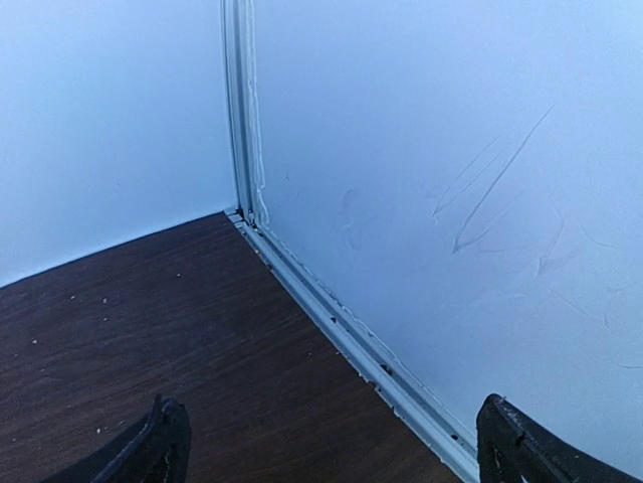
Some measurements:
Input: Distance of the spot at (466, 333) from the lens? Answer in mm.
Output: 260 mm, roughly.
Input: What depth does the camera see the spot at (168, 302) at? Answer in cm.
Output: Roughly 37.5 cm from the viewpoint.
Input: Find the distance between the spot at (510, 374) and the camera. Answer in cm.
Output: 22.5 cm, roughly.
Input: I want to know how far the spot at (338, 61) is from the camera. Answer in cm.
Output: That's 30.7 cm.
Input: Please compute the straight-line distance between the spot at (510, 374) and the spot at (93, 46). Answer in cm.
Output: Estimated: 62.1 cm.
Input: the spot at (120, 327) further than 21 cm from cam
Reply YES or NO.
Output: YES
